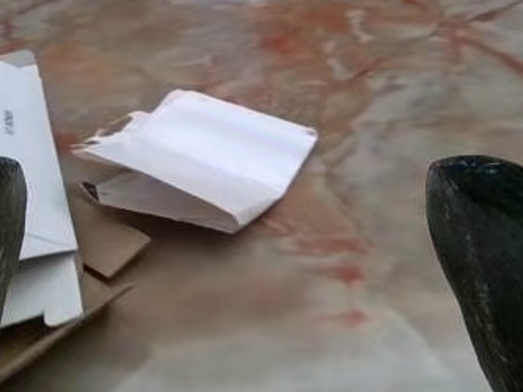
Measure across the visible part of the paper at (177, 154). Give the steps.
Real size ≈ 10.3 cm
Edges: (95, 136), (291, 180)
Size in pixels = √((291 − 95)² + (180 − 136)²) = 201 px
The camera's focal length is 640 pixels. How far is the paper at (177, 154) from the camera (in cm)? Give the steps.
Depth = focal length × real size / size in pixels = 640 × 10.3 / 201 = 32.8 cm
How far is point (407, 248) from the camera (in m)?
0.26
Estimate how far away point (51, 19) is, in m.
0.69
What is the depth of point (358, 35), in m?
0.48
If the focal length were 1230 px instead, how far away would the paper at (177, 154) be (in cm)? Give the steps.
Depth = focal length × real size / size in pixels = 1230 × 10.3 / 201 = 63.0 cm
